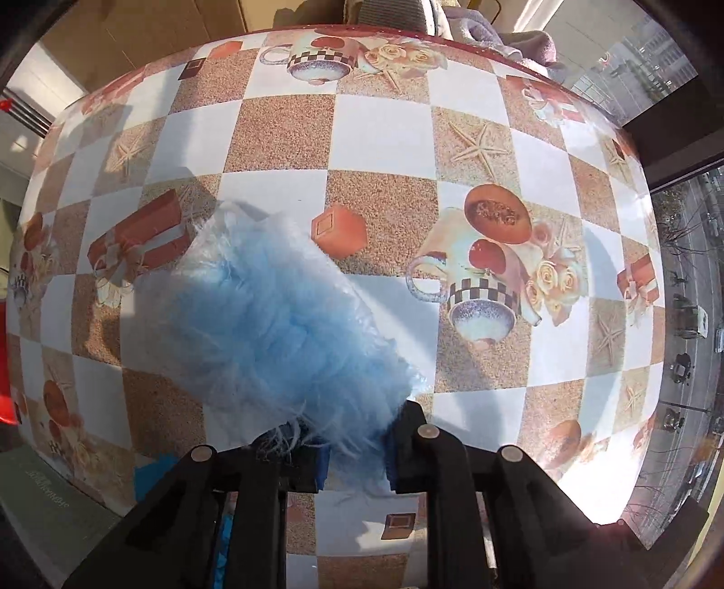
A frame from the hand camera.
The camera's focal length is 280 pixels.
**What's the depth to point (174,395)?
A: 8.0cm
B: 4.7cm
C: 13.6cm
D: 2.7cm**
C

**Is point (155,238) in excess of 10cm from the lens?
A: No
B: Yes**
B

**Distance of point (545,423) from the lens?
A: 8.9cm
B: 15.0cm**
B

